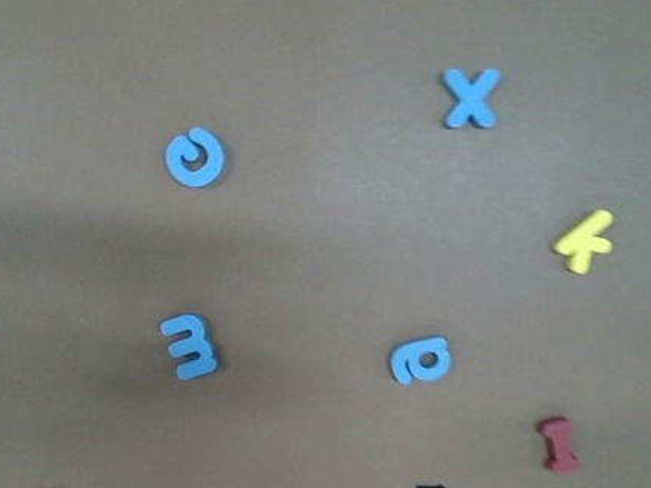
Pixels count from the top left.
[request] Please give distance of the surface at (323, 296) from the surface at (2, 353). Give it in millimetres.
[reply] 198 mm
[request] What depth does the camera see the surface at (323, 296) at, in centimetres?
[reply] 34.7 cm
